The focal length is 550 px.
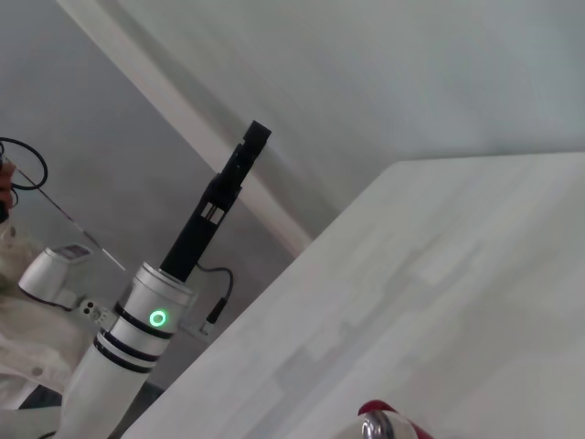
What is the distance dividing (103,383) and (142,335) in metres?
0.05

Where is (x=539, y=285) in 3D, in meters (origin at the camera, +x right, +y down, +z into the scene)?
(0.180, 0.049, 0.417)

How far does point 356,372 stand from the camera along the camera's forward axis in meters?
0.49

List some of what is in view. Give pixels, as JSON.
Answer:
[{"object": "red cup", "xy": [396, 412]}, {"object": "spoon bowl", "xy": [372, 426]}]

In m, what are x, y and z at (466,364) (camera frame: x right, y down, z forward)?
(0.123, 0.105, 0.408)

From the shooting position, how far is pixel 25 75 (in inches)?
57.63

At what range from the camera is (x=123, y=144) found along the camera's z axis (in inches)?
60.54

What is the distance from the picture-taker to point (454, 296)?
47.8 centimetres

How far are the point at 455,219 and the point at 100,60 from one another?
1.20m

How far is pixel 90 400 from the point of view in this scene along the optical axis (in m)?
0.44

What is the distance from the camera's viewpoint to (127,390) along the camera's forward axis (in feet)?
1.49

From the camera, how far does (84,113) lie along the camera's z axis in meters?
1.50

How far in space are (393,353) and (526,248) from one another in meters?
0.14

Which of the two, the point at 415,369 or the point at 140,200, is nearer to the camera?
the point at 415,369

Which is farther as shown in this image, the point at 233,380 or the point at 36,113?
the point at 36,113

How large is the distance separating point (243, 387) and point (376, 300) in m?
0.19

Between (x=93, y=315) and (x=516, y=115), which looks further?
(x=516, y=115)

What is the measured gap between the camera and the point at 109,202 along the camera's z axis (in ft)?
5.21
